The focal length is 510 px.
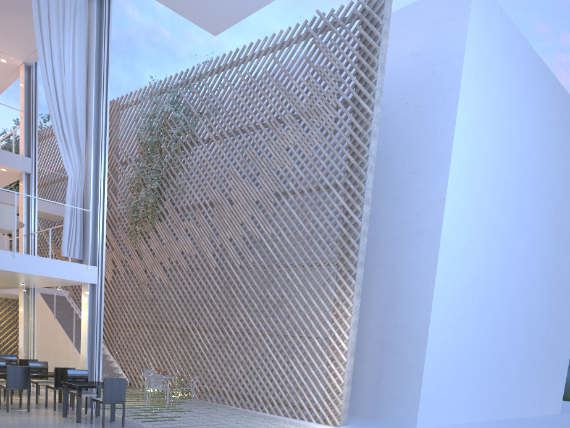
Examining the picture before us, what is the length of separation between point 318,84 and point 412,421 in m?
3.67

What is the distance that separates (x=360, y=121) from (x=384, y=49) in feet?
2.18

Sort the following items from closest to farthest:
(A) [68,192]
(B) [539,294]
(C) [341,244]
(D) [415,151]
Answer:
1. (A) [68,192]
2. (C) [341,244]
3. (D) [415,151]
4. (B) [539,294]

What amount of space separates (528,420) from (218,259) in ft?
16.9

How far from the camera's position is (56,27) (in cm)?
545

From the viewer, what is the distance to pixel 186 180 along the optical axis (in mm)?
7243

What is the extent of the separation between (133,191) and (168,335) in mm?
2269

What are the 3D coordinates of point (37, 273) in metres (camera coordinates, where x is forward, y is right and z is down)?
(4.73, -2.23, 0.50)

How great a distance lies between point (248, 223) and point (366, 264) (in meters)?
1.50

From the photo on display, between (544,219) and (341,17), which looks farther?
(544,219)

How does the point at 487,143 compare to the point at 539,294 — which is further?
the point at 539,294

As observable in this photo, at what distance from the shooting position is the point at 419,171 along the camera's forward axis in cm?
630

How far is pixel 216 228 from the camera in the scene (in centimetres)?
671

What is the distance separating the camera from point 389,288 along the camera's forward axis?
6.14m

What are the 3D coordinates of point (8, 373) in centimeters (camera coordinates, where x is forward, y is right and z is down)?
(426, -242, 130)

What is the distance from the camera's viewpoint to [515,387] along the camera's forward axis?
730cm

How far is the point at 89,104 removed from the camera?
548 cm

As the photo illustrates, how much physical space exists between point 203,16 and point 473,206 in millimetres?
3466

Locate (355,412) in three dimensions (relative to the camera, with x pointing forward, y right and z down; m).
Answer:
(6.00, 0.89, 2.32)

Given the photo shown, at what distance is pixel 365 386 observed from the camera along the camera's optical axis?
6.00 meters

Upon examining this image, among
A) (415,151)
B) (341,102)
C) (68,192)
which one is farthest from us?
(415,151)

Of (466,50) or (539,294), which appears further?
(539,294)

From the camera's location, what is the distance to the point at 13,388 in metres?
4.25
